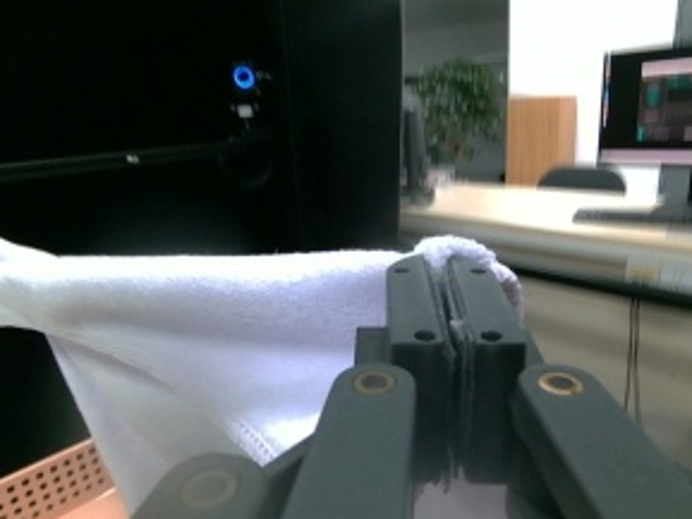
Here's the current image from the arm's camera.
Query: What depth does the camera see pixel (135, 214) at?
Result: 1.43 m
Query: how far between pixel (185, 20) and pixel (621, 446)
Result: 1.61 m
Query: How far away from the viewer does pixel (621, 446) sit?
Result: 0.06 m
Query: Is pixel (118, 8) farther from the camera than pixel (322, 101)? Write 1 for yes and 0 for no.
Result: 0
Query: Is pixel (288, 190) more in the foreground than pixel (185, 20)? Write 1 for yes and 0 for no.
Result: 0
Query: What's the range from the camera to pixel (456, 206)?
Result: 1.89 m
Query: Distance between pixel (288, 190) and pixel (118, 8) please
Result: 0.64 m
